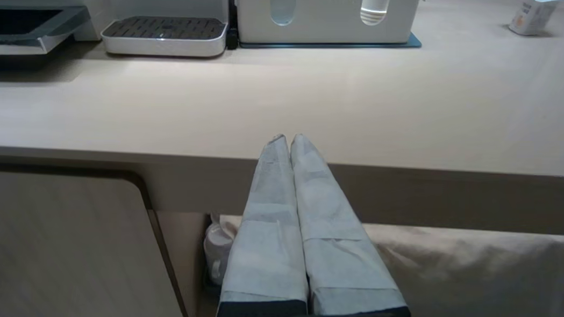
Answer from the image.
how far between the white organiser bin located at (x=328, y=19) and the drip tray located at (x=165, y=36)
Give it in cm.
~25.4 centimetres.
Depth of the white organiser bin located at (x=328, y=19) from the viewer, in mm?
~555 millimetres.
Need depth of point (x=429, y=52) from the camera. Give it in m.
~0.577 metres.
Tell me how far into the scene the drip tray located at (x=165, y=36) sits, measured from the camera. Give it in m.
~0.522 metres.
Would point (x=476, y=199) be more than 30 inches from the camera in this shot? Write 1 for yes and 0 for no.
0
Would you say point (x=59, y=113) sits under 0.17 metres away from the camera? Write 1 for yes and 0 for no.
0
